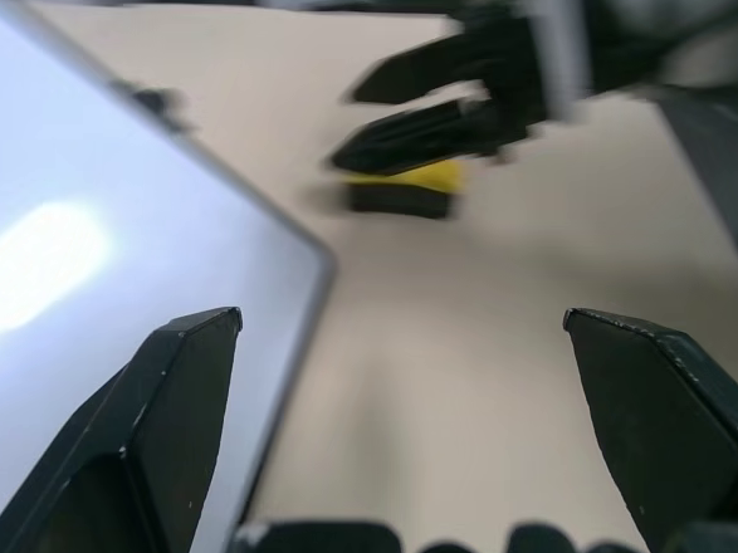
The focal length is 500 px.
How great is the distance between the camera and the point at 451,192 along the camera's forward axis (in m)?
0.29

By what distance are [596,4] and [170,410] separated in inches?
8.52

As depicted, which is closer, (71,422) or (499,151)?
(71,422)

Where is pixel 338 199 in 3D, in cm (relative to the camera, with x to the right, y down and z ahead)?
(-2.0, -5.0, 32.2)

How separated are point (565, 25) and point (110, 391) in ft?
0.68

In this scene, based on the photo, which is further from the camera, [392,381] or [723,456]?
[392,381]

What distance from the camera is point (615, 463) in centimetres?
8.4

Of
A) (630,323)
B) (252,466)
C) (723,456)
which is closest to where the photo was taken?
(723,456)

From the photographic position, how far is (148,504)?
6.1 centimetres

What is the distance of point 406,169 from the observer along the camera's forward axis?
257 mm

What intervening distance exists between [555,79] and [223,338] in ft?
0.63

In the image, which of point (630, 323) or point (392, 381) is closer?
point (630, 323)

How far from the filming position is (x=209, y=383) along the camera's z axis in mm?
84

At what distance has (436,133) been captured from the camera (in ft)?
0.81

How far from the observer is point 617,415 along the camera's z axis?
83 mm

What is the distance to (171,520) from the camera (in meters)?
0.07

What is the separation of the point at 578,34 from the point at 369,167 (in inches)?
4.36

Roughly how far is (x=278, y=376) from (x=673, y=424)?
0.18 metres

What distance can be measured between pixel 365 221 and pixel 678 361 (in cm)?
24.5

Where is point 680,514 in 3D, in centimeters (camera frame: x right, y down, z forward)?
(4.3, 3.3, 6.7)

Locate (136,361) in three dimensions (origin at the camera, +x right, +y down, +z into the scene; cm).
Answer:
(-3.3, 1.2, 7.0)

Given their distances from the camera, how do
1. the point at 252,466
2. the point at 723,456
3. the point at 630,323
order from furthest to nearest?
the point at 252,466
the point at 630,323
the point at 723,456

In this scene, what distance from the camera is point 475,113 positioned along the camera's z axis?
246 millimetres
